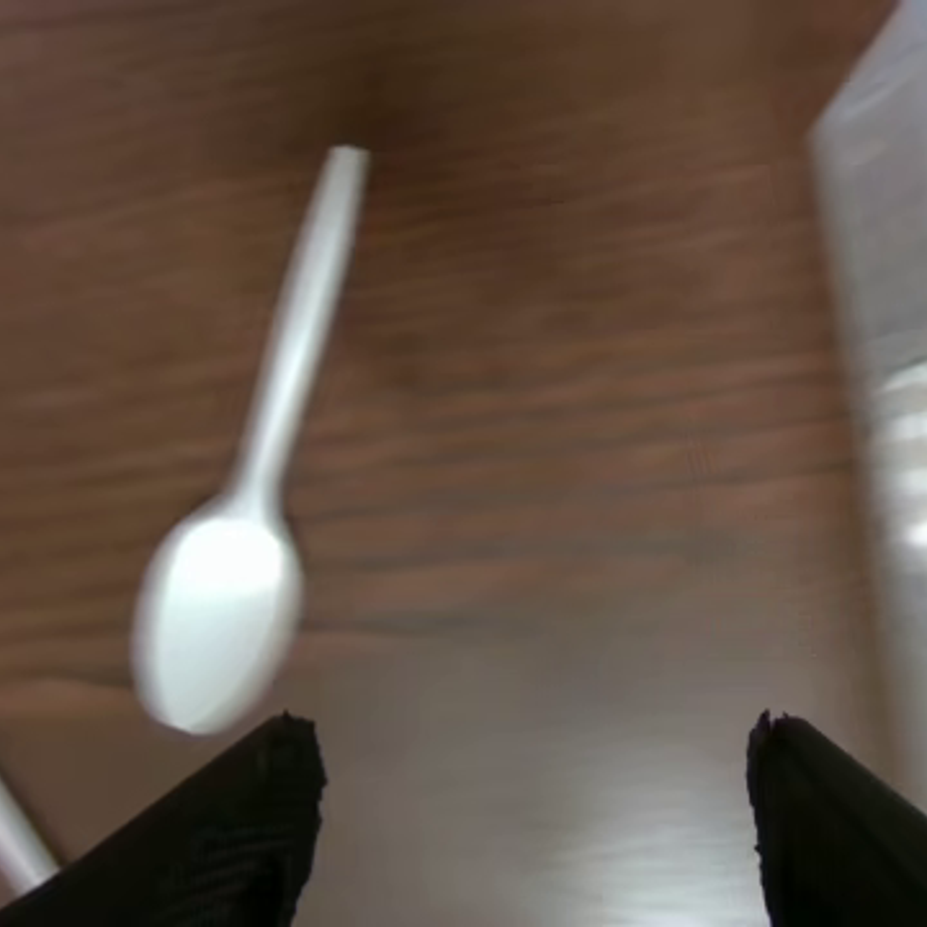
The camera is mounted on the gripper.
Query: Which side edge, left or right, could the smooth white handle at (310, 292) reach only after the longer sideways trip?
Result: right
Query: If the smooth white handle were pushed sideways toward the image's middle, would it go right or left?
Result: right
